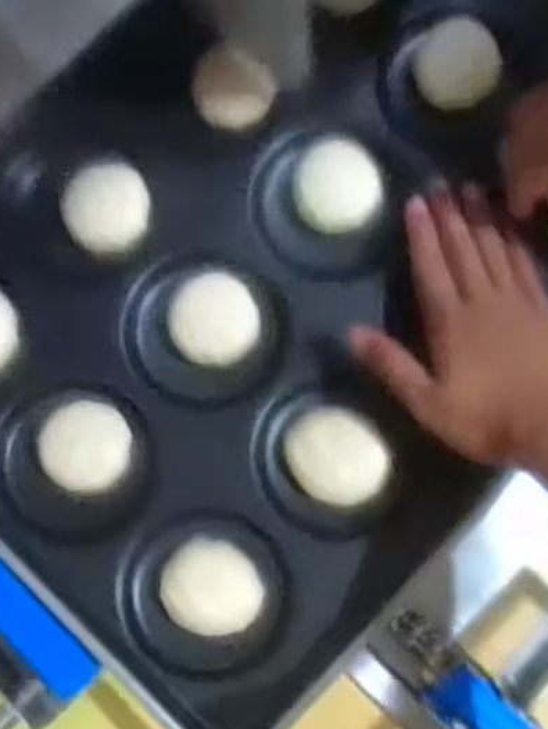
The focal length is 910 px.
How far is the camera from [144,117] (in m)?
0.616

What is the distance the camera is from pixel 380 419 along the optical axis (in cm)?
56.1

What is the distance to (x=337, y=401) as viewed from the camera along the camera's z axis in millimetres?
568

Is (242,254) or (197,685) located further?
(242,254)

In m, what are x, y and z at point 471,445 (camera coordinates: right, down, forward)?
(0.105, 0.044, 0.490)

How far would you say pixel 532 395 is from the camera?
485 mm

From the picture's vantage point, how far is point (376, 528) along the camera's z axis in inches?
21.58

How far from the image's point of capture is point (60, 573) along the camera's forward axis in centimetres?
54.1

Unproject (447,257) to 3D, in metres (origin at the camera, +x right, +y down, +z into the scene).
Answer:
(0.103, -0.064, 0.553)

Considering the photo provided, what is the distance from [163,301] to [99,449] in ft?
0.339

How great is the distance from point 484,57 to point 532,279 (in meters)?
0.163

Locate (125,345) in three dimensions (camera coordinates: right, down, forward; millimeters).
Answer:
(-95, -12, 574)

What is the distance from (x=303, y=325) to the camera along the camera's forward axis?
57.7 cm

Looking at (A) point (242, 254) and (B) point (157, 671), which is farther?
(A) point (242, 254)

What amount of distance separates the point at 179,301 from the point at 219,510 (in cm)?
13.4

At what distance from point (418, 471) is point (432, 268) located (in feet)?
0.401

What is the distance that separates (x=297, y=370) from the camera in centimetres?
57.2

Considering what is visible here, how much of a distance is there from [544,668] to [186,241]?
1.137 ft

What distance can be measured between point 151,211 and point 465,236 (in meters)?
0.199

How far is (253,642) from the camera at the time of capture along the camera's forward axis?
53.4 cm
